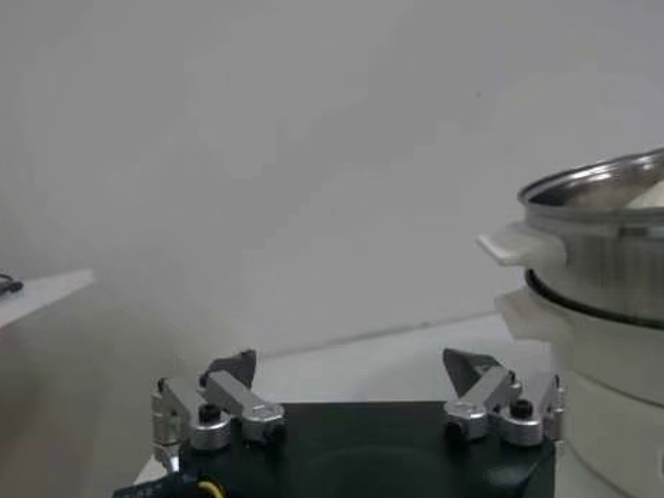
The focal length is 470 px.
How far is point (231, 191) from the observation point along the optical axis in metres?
0.692

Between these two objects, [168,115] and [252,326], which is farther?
[252,326]

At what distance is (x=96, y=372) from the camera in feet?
2.487

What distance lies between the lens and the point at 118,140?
681 millimetres

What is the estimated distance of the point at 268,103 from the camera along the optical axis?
2.182 ft

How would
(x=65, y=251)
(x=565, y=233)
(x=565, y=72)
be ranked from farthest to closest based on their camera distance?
(x=65, y=251), (x=565, y=72), (x=565, y=233)

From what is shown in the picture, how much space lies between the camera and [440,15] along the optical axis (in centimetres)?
63.6

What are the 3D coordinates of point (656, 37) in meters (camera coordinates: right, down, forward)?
(0.431, -0.280, 0.633)

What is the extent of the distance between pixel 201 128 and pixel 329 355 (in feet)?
1.245

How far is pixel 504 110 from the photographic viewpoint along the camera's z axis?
658mm

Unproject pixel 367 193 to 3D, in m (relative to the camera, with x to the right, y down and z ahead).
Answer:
(0.050, -0.080, 0.687)

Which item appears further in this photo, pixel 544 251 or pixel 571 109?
pixel 571 109

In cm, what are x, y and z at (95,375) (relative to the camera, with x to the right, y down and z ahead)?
(-38.7, 20.7, 75.9)

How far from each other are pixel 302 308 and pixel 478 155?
342 millimetres

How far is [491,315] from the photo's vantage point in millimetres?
706

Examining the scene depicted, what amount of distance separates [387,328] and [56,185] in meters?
0.545

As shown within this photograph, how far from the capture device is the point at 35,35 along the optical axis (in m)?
0.655

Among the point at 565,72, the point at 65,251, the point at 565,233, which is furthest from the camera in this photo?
the point at 65,251

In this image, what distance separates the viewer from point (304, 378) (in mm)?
642

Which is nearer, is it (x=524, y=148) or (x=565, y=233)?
(x=565, y=233)

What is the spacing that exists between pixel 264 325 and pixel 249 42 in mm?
414

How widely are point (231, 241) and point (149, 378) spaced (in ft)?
0.887

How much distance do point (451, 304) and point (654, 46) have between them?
441 mm
